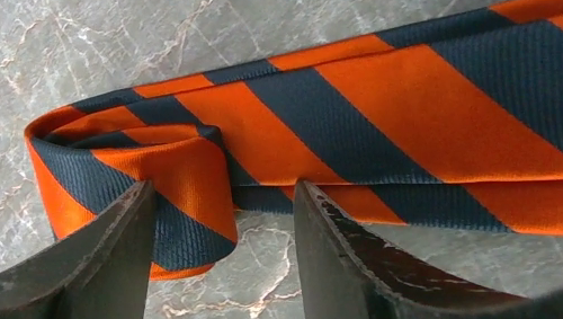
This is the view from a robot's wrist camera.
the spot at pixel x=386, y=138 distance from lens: 12.8 centimeters.
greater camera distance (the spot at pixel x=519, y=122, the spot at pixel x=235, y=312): The spot at pixel x=235, y=312.
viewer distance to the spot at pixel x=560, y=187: 11.4 centimeters.
